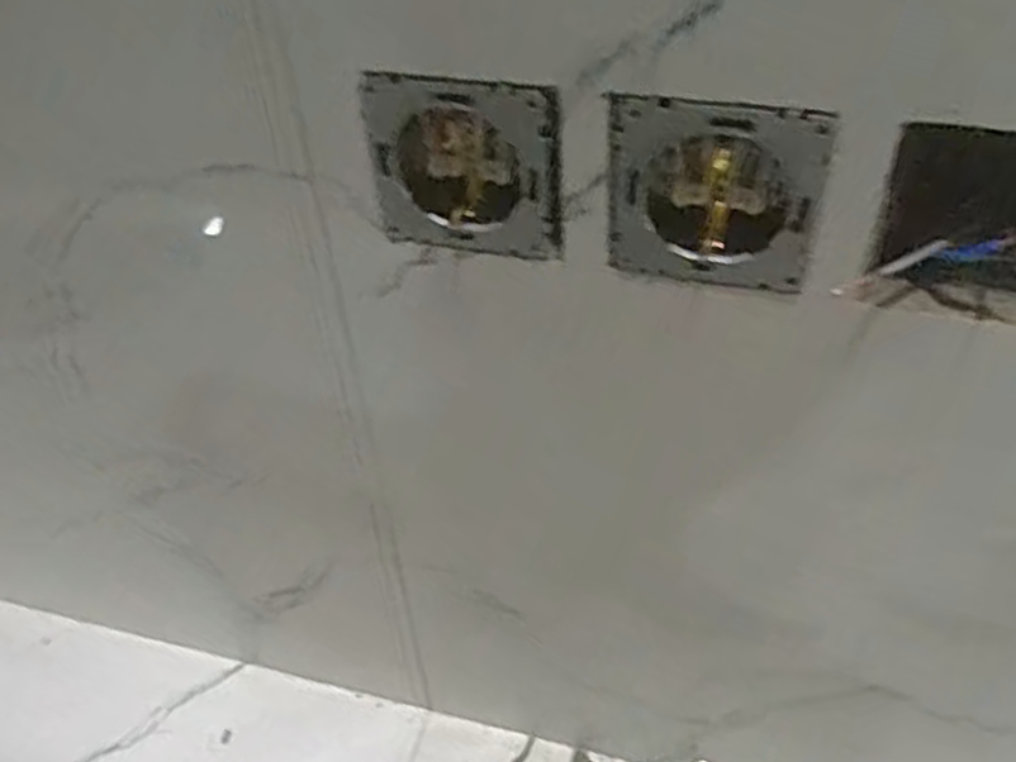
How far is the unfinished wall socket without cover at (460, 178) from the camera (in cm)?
34.7
